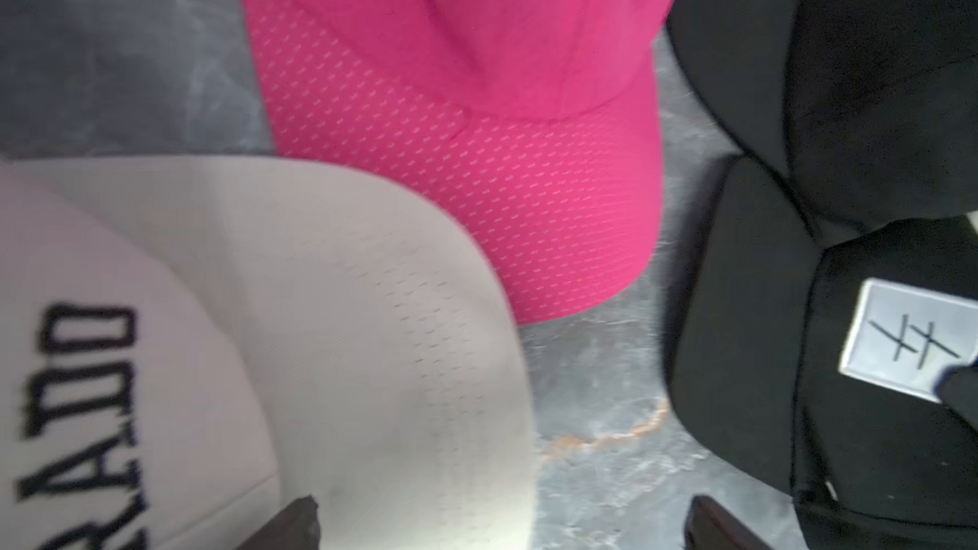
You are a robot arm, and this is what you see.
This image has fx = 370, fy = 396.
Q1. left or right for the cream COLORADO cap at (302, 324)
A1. Left!

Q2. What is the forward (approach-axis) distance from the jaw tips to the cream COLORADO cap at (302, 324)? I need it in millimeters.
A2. Roughly 32 mm ahead of the tips.

